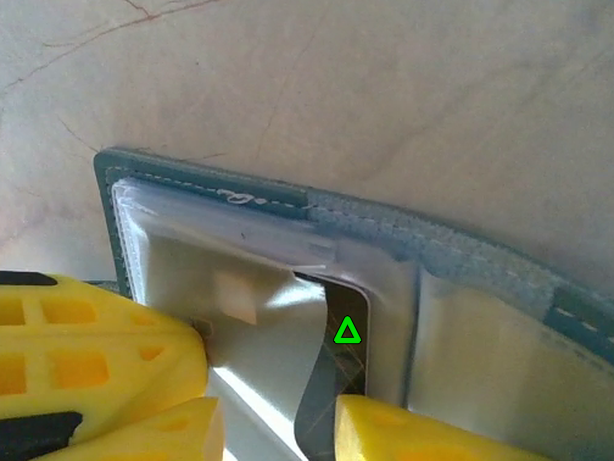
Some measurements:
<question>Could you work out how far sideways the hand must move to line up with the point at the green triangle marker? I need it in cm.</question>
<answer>1.2 cm to the right or so.</answer>
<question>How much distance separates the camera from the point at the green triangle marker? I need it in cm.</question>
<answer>8.4 cm from the camera.</answer>
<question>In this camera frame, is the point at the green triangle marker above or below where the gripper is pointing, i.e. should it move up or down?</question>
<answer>It has to go up to point at the point at the green triangle marker.</answer>
